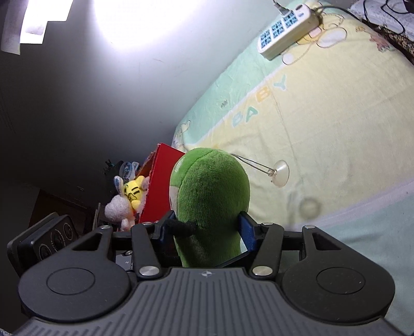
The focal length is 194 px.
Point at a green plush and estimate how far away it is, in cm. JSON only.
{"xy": [211, 196], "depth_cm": 12.1}
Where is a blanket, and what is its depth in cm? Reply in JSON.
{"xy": [323, 124], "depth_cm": 21.4}
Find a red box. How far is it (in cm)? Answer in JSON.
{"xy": [162, 186], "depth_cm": 34.5}
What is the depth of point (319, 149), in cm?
21.0
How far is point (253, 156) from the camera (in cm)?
32.1
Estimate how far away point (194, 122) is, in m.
0.67
